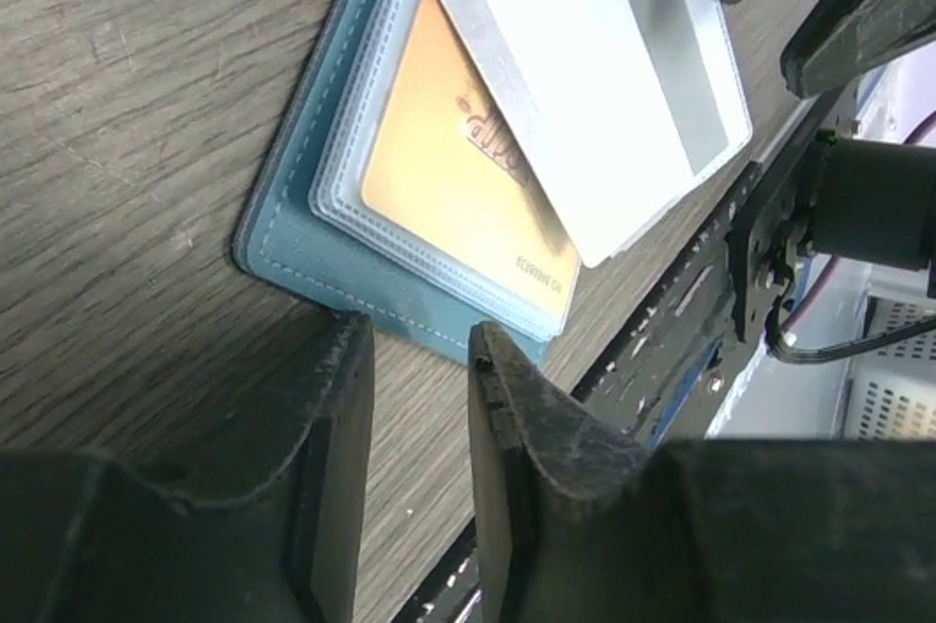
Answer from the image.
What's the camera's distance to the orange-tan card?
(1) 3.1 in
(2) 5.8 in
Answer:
(2)
